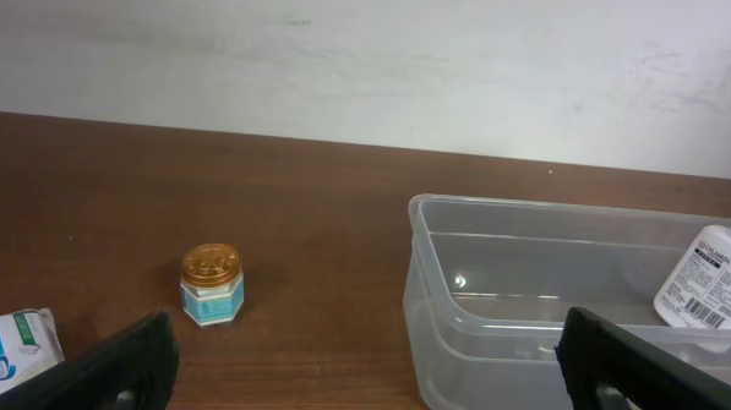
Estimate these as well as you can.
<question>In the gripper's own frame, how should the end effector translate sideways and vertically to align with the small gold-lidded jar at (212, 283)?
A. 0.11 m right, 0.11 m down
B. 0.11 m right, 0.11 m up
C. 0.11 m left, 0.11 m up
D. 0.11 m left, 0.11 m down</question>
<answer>D</answer>
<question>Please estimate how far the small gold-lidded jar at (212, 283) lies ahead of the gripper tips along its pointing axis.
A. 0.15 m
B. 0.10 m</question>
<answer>A</answer>
